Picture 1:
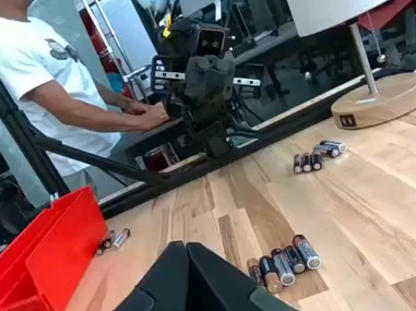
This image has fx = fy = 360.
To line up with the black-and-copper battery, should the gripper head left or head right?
right
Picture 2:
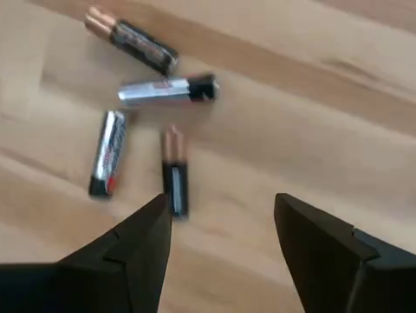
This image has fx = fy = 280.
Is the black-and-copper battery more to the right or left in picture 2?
left
